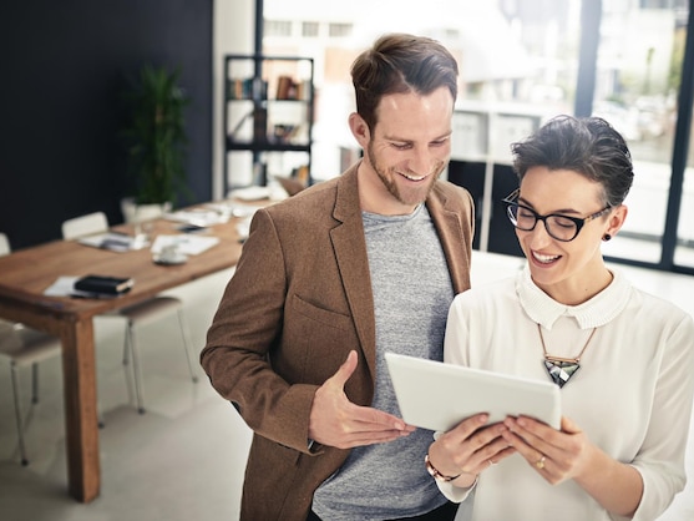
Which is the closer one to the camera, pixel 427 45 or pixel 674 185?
pixel 427 45

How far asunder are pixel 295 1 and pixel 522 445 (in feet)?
26.1

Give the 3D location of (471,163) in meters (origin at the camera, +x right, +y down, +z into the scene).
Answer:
(1.11, -0.86, 7.24)

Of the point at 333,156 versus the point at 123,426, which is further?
the point at 333,156

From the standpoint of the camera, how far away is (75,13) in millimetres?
6492

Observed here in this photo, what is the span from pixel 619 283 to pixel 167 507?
2654mm

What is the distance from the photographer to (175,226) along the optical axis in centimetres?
510

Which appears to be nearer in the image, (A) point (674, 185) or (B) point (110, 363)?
(B) point (110, 363)

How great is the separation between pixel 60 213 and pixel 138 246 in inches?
91.5

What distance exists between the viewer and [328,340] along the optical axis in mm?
1707

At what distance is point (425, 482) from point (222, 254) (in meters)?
2.86

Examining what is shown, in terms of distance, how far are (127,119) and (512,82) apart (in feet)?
12.1

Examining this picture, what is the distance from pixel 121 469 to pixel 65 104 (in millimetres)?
3662

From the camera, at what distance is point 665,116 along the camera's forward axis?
7485 millimetres

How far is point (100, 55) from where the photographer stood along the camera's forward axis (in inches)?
267

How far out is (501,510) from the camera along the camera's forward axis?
5.12 ft

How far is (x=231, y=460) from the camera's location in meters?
4.01

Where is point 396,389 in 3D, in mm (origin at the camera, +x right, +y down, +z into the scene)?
(84, 219, 1372)

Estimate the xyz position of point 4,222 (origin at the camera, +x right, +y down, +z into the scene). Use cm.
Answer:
(-260, -29, 610)

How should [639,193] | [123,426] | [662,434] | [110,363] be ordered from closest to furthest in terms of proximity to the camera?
[662,434] → [123,426] → [110,363] → [639,193]

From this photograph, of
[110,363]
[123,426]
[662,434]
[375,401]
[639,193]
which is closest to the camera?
[662,434]

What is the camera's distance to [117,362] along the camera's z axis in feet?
16.8

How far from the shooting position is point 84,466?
11.6 feet
